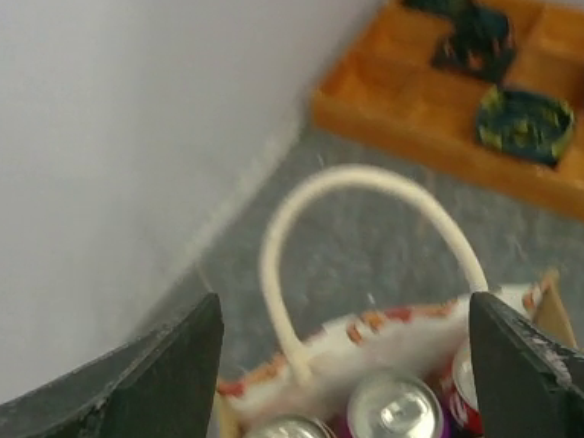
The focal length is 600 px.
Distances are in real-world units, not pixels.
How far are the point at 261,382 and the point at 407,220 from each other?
0.275 m

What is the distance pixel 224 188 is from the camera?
1.883 feet

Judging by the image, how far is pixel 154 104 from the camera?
45.2 cm

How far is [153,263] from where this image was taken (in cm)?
51.8

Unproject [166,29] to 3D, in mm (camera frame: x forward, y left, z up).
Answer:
(436, 88, 135)

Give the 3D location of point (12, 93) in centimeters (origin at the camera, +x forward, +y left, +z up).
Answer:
(35.5, 15.8, 7.1)

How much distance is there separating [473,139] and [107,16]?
0.340 meters

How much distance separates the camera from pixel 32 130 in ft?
1.228

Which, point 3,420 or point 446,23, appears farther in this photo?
point 446,23

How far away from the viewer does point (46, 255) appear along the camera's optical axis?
1.373ft

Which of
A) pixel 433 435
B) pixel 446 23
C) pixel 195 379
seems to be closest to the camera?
pixel 195 379

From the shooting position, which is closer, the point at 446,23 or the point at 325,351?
the point at 325,351

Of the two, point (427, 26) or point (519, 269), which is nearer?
point (519, 269)

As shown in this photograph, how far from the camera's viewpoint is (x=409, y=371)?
0.390m

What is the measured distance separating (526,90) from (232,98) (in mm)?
282

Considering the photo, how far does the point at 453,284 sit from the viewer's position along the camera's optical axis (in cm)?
51.4

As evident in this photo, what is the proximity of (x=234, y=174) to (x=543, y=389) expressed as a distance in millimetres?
508

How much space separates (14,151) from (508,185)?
1.359 ft

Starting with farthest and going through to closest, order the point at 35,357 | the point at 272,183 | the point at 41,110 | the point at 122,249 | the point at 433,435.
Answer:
the point at 272,183 → the point at 122,249 → the point at 35,357 → the point at 41,110 → the point at 433,435

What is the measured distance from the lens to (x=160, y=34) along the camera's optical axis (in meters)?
0.431

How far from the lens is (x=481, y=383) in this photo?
0.128m

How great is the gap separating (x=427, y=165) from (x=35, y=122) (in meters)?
0.367

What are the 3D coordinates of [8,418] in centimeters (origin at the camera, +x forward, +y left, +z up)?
(8.0, 3.7, -2.6)
